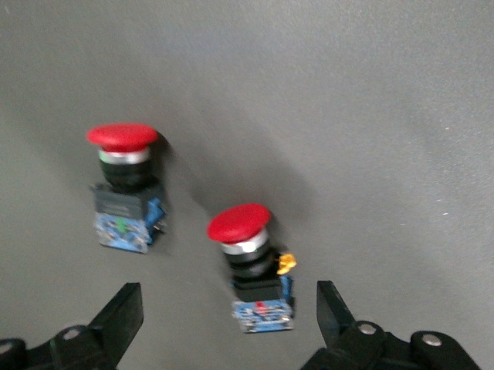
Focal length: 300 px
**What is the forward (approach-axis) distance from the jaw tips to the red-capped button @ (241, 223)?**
0.7 cm.

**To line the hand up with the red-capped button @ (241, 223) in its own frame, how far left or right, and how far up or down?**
Right by 0.6 cm; up by 4.2 cm.

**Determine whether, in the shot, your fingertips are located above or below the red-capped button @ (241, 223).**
Below.

